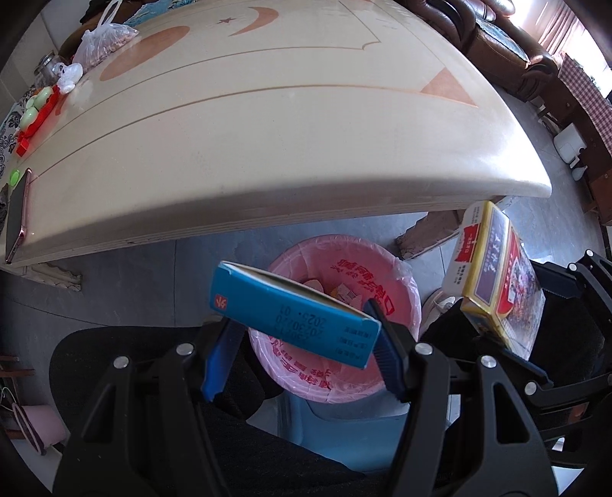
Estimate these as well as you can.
Is the blue box at (294, 317)'s width under 4.7 centimetres? Answer yes or no. -> yes
For this photo, is the card box at (497, 283) or the table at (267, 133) closer to the camera? -> card box
What is the direct line distance between the pink-lined bin at (344, 382) and the table in cm? A rough figure will do. Just the number. -> 37
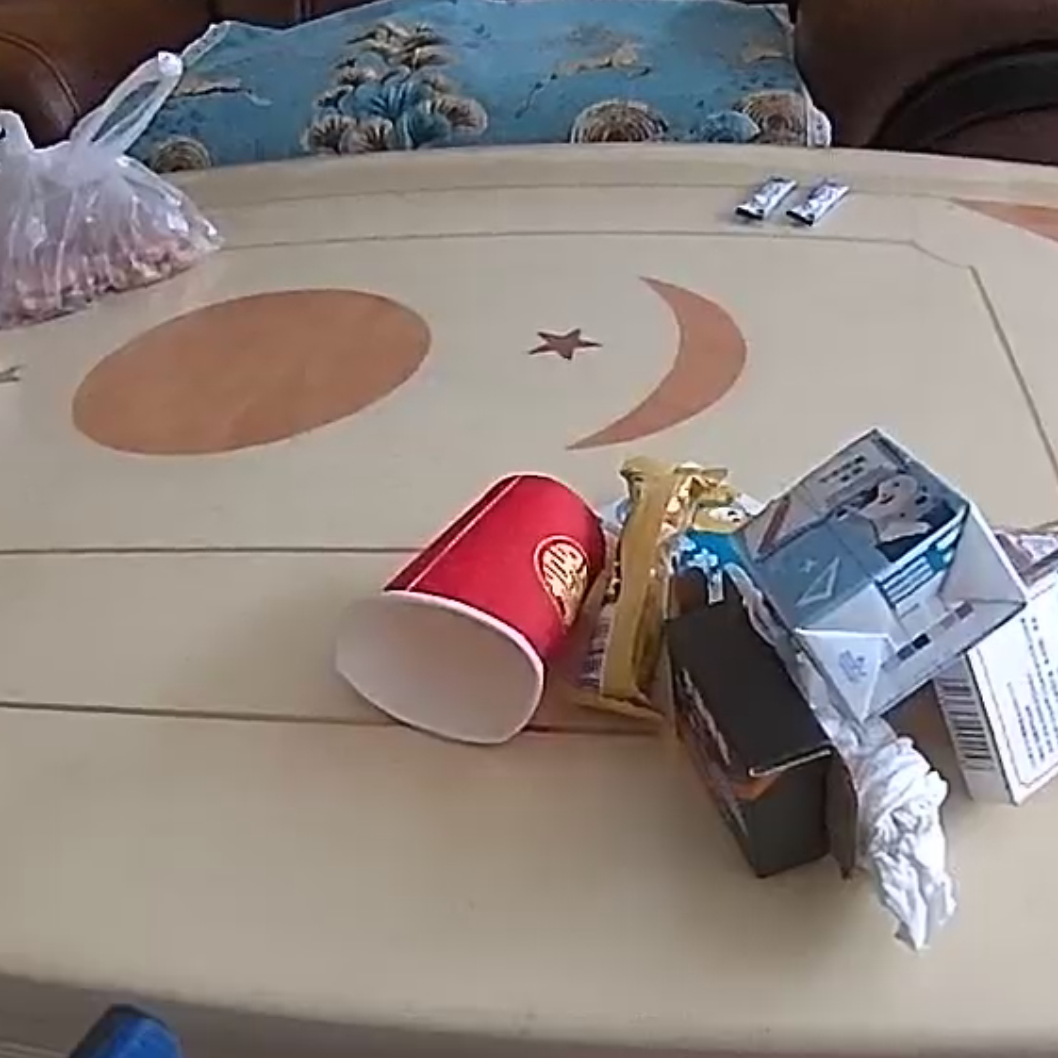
Is the tipped red paper cup's width under 14 centimetres? Answer yes or no. -> yes
What is the direct line distance between the desk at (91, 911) and the dark box at (755, 723) in cm? A rough figure will do. Just the number. -> 22
